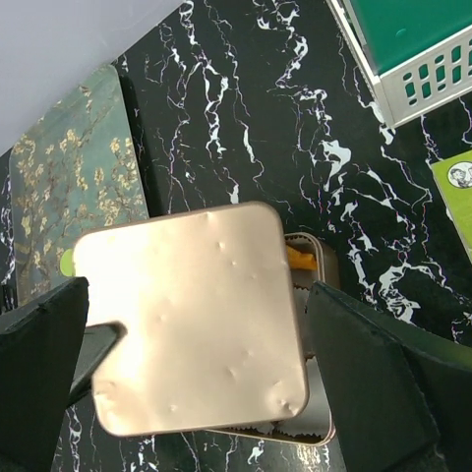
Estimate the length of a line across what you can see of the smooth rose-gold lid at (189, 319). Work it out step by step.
Physical size ≈ 17.5 cm
Edges: (174, 216), (206, 428)
Size in the image = √((206 - 174)² + (428 - 216)²) = 214 px
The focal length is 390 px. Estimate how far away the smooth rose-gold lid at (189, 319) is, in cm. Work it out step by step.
Distance = focal length · physical size / size in the image = 390 · 17.5 / 214 = 31.9 cm
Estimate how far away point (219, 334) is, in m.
0.31
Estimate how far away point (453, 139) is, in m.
0.35
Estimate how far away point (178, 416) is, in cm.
31.8
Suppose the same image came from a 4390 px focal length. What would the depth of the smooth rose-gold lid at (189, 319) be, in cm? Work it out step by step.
Distance = focal length · physical size / size in the image = 4390 · 17.5 / 214 = 359.0 cm
